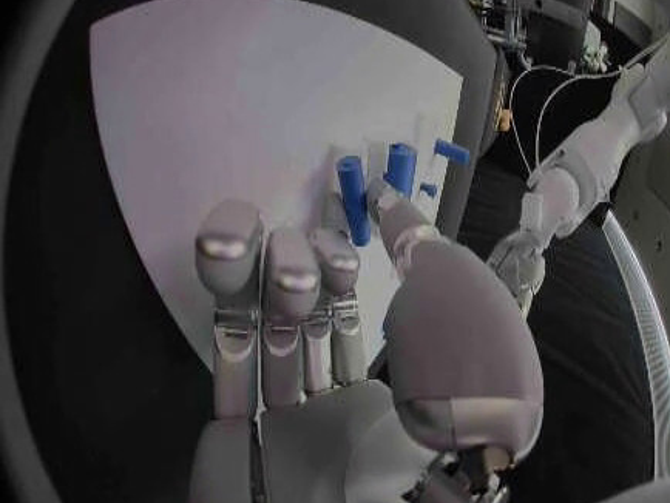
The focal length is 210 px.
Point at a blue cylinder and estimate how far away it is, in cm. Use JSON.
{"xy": [402, 159], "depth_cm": 14.3}
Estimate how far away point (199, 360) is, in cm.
9.5
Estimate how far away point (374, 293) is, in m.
0.257
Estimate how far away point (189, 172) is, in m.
0.064
